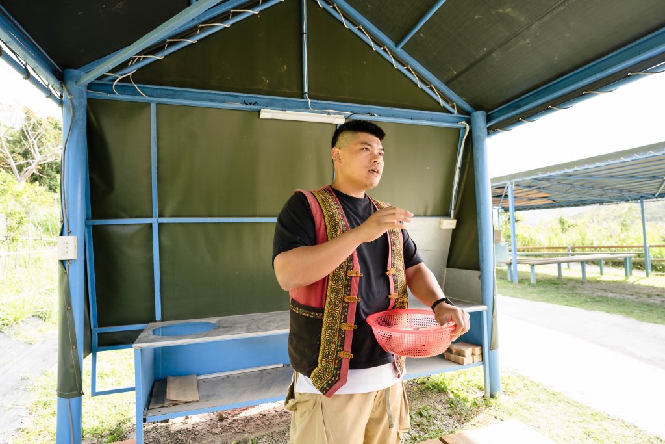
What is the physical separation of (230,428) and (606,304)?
7.76 metres

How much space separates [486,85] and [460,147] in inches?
30.3

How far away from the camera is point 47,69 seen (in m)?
2.31

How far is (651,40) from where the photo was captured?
7.43 ft

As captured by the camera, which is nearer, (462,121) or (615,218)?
(462,121)

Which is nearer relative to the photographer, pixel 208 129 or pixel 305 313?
pixel 305 313

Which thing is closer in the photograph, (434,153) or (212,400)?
(212,400)

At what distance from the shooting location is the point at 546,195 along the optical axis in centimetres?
1172

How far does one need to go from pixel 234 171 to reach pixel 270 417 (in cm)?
238

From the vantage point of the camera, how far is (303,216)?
1304mm

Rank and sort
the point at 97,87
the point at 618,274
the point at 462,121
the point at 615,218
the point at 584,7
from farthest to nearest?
the point at 615,218
the point at 618,274
the point at 462,121
the point at 97,87
the point at 584,7

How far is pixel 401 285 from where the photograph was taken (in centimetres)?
149

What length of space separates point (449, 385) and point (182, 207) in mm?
3398

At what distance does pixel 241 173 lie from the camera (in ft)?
10.9

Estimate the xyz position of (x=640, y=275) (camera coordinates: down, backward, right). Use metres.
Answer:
(1.75, -11.77, 10.15)

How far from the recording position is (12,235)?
6648 mm

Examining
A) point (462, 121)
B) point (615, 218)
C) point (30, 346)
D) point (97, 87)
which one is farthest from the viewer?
point (615, 218)

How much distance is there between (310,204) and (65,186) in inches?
85.8

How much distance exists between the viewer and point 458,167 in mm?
3994

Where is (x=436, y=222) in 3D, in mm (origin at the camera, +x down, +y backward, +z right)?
(7, -4078, 1190)

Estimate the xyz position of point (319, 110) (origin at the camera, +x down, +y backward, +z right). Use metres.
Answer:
(-1.01, -3.26, -0.12)

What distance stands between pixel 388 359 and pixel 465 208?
2984 mm

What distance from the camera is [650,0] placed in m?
2.06
